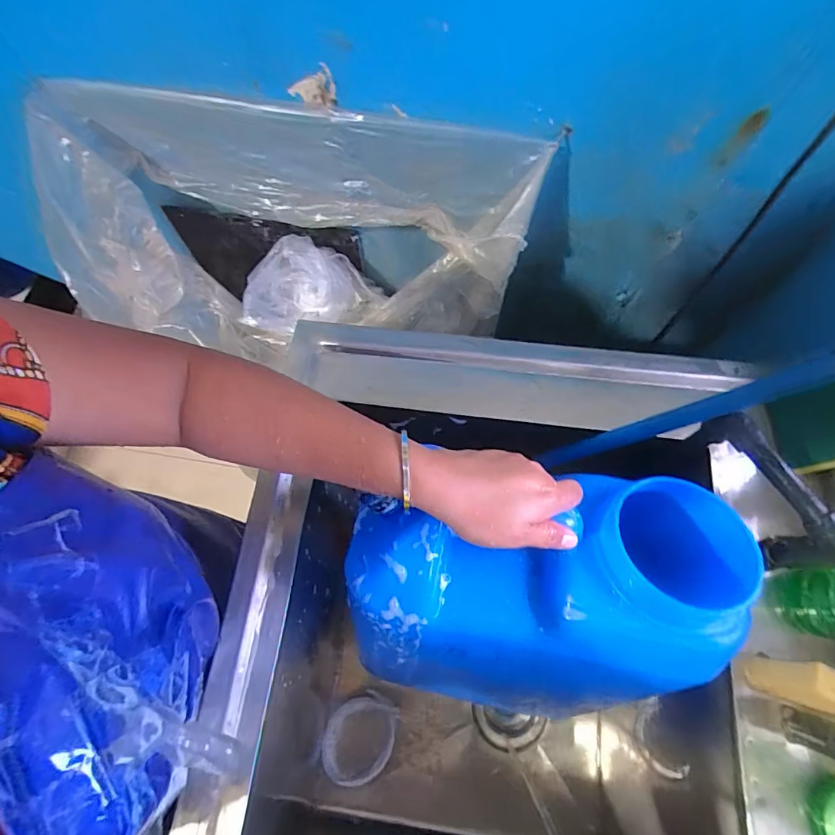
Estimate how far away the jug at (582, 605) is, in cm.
39.8
